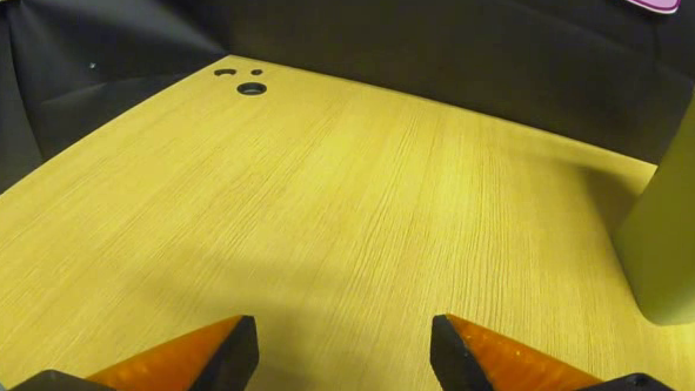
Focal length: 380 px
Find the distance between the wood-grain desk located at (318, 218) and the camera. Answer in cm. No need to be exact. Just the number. 41
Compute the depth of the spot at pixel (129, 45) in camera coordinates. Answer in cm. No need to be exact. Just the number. 63
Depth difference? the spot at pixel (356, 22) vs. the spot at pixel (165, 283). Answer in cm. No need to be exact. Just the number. 26
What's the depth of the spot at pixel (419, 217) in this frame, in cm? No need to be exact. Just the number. 43
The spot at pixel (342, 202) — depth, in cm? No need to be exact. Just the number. 43
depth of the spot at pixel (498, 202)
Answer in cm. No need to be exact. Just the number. 47
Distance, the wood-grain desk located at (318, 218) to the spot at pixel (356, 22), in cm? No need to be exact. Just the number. 40
